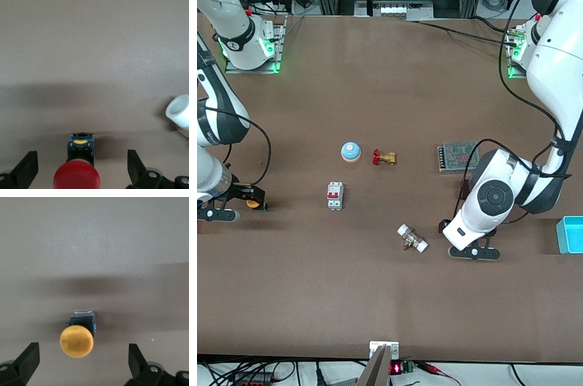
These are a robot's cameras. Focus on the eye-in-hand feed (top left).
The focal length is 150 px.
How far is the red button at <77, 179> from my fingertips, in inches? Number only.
1.6
